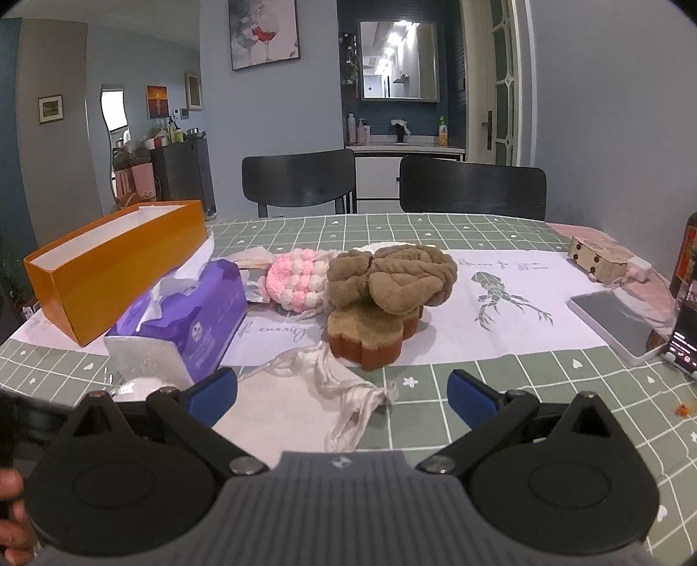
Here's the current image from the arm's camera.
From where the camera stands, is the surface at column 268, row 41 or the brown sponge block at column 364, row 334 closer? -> brown sponge block at column 364, row 334
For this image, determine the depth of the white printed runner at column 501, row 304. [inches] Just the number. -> 15.5
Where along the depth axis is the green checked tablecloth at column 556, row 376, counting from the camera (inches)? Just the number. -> 10.7
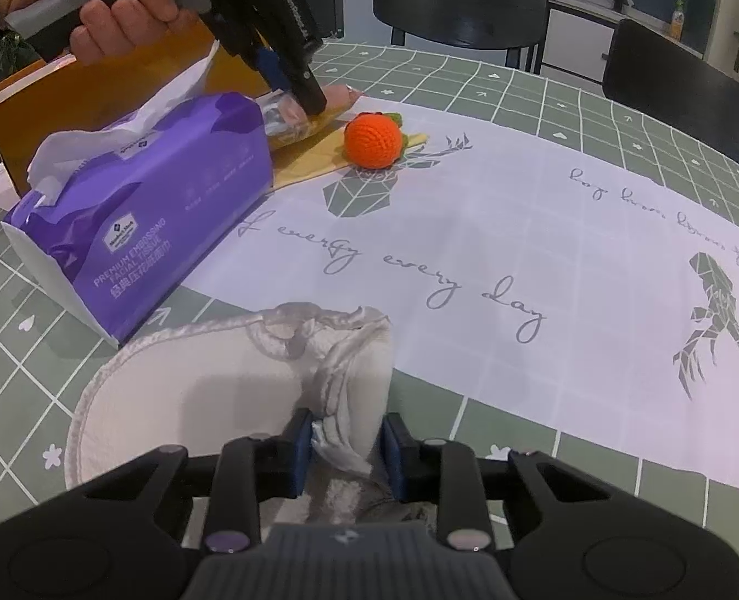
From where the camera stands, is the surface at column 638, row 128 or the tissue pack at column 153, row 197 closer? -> tissue pack at column 153, row 197
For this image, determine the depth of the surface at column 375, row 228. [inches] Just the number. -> 10.7
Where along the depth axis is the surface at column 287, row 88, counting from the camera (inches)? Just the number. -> 9.7
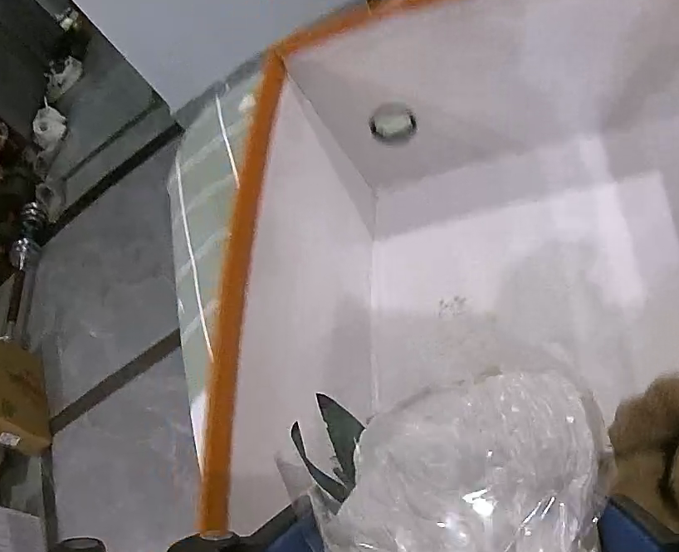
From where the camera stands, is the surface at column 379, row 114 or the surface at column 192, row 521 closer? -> surface at column 379, row 114
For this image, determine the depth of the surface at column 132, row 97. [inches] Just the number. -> 95.1
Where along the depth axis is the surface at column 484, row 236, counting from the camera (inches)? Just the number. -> 12.4
